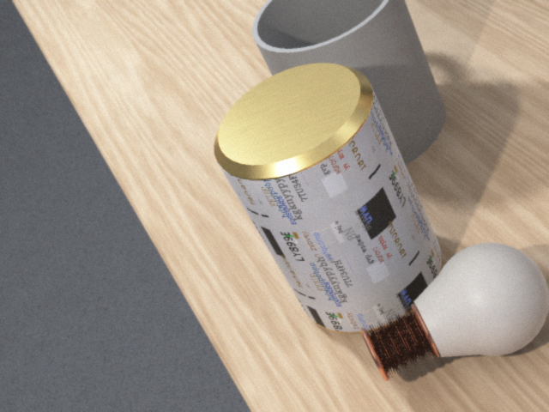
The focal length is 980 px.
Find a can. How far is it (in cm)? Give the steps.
Location: (329, 195)
Endpoints: (260, 235), (404, 163)
Apparent size = √((404 - 260)² + (235 - 163)²) = 161 px
Real size ≈ 7.2 cm
Distance = focal length · real size / apparent size = 980 · 7.2 / 161 = 43.8 cm
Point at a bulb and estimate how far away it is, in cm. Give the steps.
Location: (467, 310)
Endpoints: (370, 354), (543, 275)
Apparent size = √((543 - 370)² + (354 - 275)²) = 190 px
Real size ≈ 7.8 cm
Distance = focal length · real size / apparent size = 980 · 7.8 / 190 = 40.2 cm
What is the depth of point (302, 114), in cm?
41.6
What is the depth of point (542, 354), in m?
0.416
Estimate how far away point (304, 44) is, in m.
0.568
